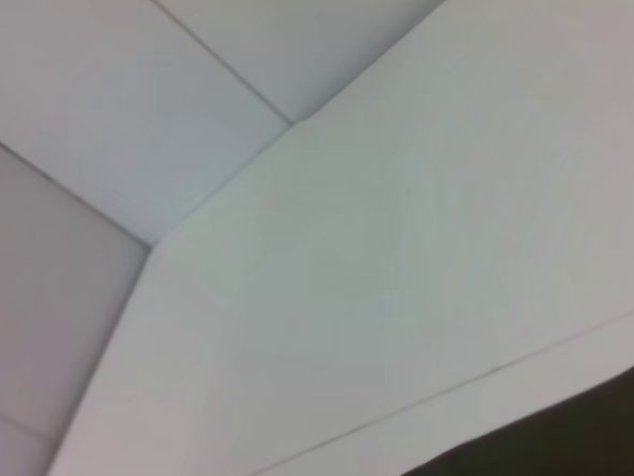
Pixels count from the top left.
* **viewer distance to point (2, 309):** 102 cm
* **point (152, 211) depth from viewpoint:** 121 cm
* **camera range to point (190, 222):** 117 cm
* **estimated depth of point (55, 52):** 100 cm
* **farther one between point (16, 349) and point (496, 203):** point (16, 349)
